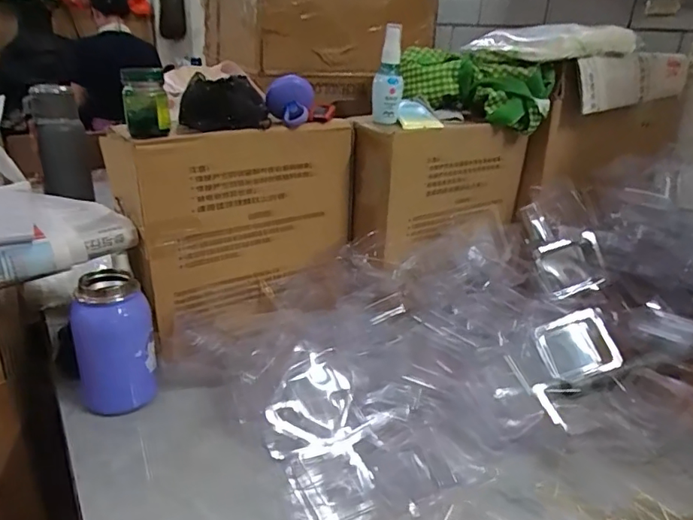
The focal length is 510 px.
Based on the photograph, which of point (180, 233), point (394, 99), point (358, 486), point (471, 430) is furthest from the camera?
point (394, 99)

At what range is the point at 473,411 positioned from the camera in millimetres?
555

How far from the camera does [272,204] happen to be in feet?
2.12

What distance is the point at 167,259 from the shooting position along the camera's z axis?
59.4 cm

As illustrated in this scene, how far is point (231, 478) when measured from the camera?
478mm

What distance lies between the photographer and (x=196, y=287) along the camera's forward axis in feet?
2.06

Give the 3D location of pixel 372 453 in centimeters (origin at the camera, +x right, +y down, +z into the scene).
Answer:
(2.5, 18.4, 48.9)

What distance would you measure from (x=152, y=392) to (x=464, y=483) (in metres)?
0.34

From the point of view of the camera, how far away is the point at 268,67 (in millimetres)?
816

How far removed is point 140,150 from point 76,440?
0.30 meters

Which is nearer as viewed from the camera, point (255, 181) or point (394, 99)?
point (255, 181)

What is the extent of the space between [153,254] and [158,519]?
27.7 cm

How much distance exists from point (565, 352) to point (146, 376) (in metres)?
0.49

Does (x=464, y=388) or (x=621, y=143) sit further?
(x=621, y=143)

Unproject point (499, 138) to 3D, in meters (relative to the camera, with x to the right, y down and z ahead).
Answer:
(0.225, -0.178, 0.753)

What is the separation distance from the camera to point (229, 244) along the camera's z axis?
63.0cm

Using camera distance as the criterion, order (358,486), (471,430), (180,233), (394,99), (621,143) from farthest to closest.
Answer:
(621,143) > (394,99) > (180,233) > (471,430) > (358,486)

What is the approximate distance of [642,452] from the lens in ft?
1.74

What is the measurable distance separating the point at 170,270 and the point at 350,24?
1.614 ft

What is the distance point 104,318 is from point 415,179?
41.0 cm

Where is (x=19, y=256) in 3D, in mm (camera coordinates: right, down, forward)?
(-322, -3, 510)

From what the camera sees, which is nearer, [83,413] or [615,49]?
[83,413]

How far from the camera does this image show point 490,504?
1.491 feet
